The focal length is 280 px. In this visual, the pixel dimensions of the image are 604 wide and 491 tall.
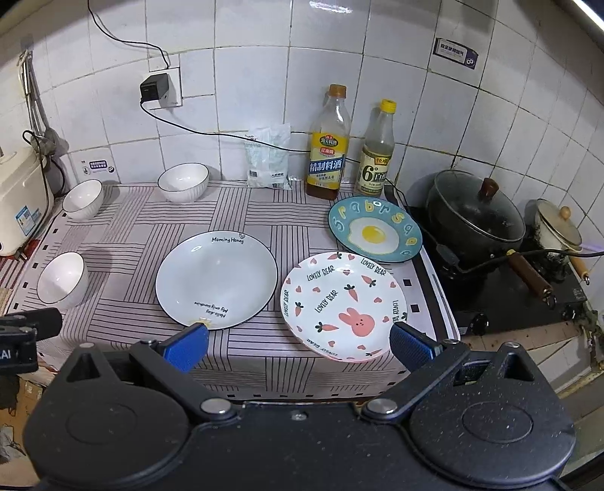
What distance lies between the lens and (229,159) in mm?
621

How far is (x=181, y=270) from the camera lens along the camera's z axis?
44.2cm

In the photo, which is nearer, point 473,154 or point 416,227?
point 416,227

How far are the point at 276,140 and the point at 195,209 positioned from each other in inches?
9.02

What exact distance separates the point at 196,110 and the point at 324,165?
0.31m

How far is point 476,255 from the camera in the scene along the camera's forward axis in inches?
19.51

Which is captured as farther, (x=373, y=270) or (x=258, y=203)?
(x=258, y=203)

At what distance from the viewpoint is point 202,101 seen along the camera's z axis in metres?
0.51

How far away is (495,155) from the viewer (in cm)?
60.5

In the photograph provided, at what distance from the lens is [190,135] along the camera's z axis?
563mm

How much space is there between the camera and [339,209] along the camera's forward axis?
573mm

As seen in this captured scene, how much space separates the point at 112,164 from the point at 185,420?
0.76 meters

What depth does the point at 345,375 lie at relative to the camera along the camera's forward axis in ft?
1.39

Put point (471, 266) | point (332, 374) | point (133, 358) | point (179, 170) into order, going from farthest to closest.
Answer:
point (179, 170) > point (471, 266) > point (332, 374) > point (133, 358)

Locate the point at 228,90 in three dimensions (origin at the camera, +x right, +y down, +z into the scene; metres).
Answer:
(-0.146, -0.355, 0.495)

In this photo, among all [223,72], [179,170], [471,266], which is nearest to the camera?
[223,72]

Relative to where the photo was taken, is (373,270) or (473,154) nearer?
(373,270)

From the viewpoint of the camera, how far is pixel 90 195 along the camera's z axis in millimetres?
546

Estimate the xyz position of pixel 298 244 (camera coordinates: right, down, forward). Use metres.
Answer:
(0.000, -0.031, 0.526)

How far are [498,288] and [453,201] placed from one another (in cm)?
27.8

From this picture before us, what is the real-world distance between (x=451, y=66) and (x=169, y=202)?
712mm

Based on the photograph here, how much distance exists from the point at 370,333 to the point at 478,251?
30.0cm

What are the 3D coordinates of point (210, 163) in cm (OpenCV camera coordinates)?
(-21.3, -23.5, 62.5)
